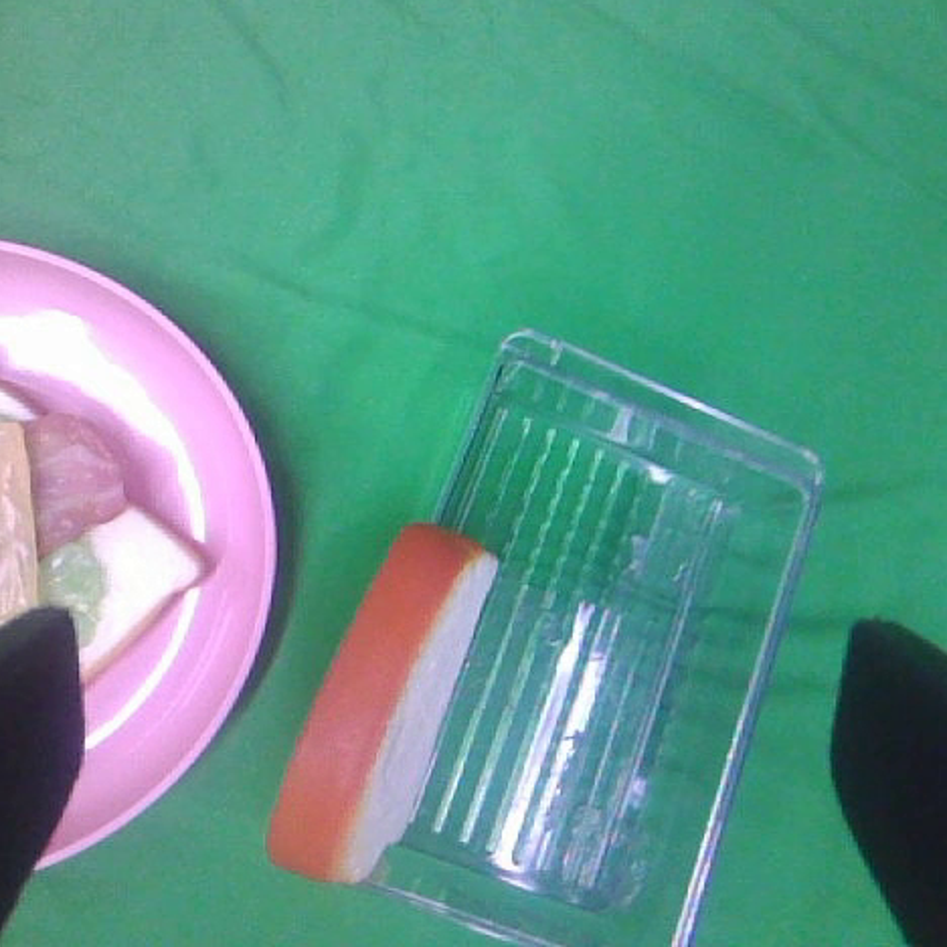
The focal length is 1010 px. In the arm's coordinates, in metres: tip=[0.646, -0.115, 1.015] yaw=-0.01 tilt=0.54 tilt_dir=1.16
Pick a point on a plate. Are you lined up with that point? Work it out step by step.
Plate: pixel (45, 324)
Going straight down, the gripper lands at: (287, 597)
Offset right in the image ~ -0.087 m
Offset up in the image ~ 0.096 m
Image right, in the arm's axes = (cos(yaw), sin(yaw)) = (cos(-0.01), sin(-0.01)) = (1.000, -0.010)
Image up, in the arm's axes = (-sin(yaw), cos(yaw)) = (0.010, 1.000)
Move = offset right * image right + offset up * image up = -0.087 * (1.000, -0.010) + 0.096 * (0.010, 1.000) = (-0.086, 0.097) m
Target = tip + move = (0.646, -0.115) + (-0.086, 0.097) = (0.560, -0.018) m
Distance to move = sqrt((-0.086)**2 + 0.097**2) = 0.130 m
Lined up (within 0.02 m)? 0.130 >= 0.02, so no
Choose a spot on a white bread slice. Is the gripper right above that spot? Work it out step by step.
White bread slice: pixel (363, 753)
Going straight down, the gripper lands at: (287, 597)
Offset right in the image ~ 0.009 m
Offset up in the image ~ -0.033 m
Image right, in the arm's axes = (cos(yaw), sin(yaw)) = (cos(-0.01), sin(-0.01)) = (1.000, -0.010)
Image up, in the arm's axes = (-sin(yaw), cos(yaw)) = (0.010, 1.000)
Move = offset right * image right + offset up * image up = 0.009 * (1.000, -0.010) + (-0.033) * (0.010, 1.000) = (0.009, -0.033) m
Target = tip + move = (0.646, -0.115) + (0.009, -0.033) = (0.655, -0.148) m
Distance to move = sqrt(0.009**2 + (-0.033)**2) = 0.034 m
Lined up (within 0.02 m)? 0.034 >= 0.02, so no
